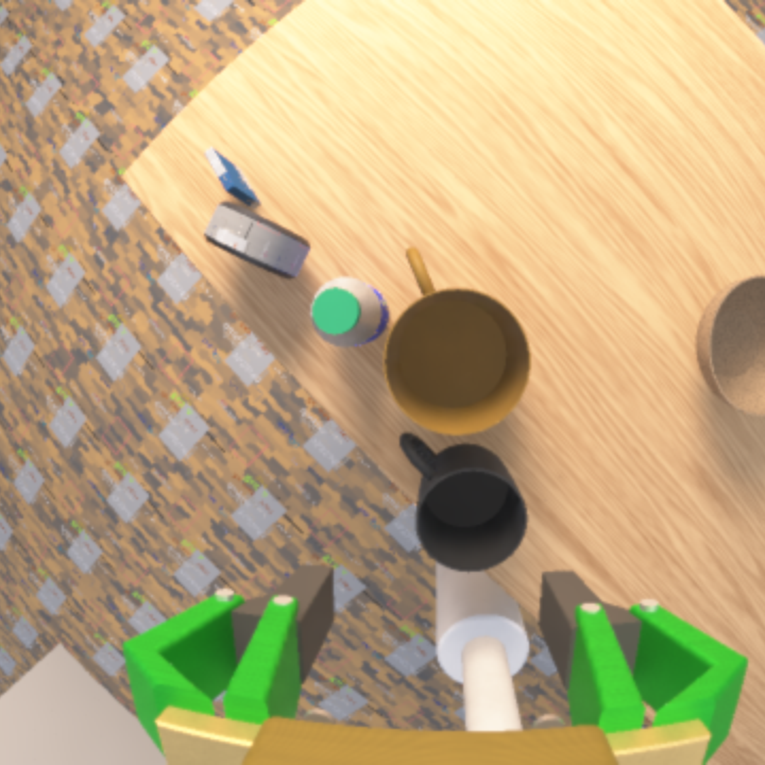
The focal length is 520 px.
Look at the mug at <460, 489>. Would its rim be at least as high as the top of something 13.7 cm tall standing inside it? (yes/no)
No.

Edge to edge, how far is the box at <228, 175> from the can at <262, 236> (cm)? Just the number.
0.6

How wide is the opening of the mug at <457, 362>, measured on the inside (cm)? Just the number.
9.7

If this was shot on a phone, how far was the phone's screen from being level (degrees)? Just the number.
9

